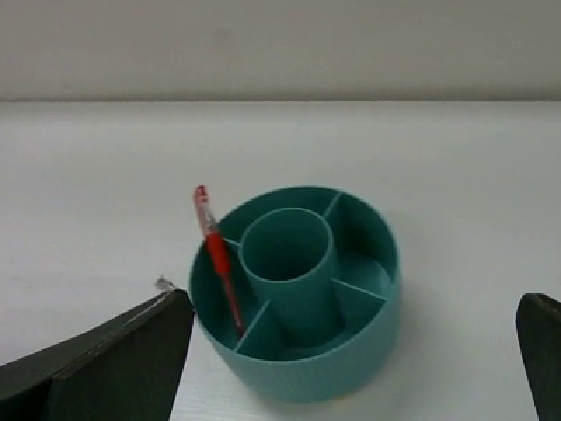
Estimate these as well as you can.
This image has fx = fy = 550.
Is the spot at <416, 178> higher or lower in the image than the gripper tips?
Higher
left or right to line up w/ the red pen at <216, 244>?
Left
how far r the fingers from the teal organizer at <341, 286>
22.4cm
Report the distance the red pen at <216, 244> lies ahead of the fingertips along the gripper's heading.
16.9cm
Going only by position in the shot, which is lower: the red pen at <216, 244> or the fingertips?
The fingertips
